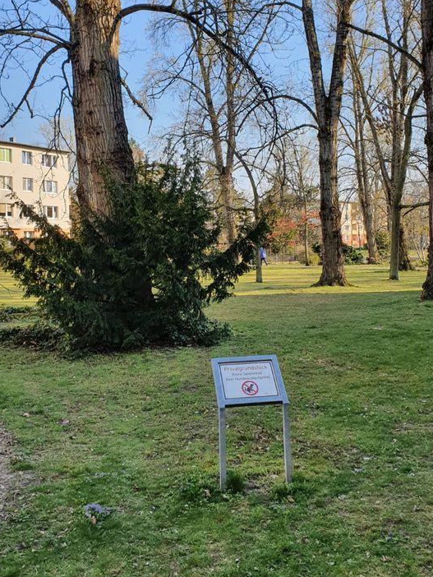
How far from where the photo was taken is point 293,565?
2878 millimetres

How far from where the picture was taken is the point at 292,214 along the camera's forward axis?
41067mm

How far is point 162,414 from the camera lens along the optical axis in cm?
546

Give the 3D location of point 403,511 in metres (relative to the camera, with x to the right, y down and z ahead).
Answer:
(1.10, 1.31, 3.38)

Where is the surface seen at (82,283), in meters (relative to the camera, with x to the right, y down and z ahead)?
(-1.90, -0.07, 7.89)

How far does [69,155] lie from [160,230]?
4.50 meters

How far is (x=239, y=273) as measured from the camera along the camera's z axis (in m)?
8.68

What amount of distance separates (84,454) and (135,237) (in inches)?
161

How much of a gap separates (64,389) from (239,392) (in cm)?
341

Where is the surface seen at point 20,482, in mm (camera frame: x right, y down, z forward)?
(-1377, 1356, 4007)

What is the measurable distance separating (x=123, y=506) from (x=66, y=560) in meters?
0.62

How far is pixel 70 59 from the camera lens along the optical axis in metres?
8.69

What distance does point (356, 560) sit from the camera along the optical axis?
2905 millimetres

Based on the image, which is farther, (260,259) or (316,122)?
(260,259)

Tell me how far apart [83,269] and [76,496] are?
4807mm

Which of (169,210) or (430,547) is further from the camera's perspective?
(169,210)

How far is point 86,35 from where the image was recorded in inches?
330

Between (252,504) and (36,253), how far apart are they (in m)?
5.58

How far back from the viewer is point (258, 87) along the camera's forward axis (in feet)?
26.5

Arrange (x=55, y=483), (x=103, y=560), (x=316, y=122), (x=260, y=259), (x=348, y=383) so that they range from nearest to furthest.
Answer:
1. (x=103, y=560)
2. (x=55, y=483)
3. (x=348, y=383)
4. (x=316, y=122)
5. (x=260, y=259)

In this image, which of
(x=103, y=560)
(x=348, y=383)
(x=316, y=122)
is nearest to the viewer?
(x=103, y=560)

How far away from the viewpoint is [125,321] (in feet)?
27.6

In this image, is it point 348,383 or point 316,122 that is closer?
point 348,383
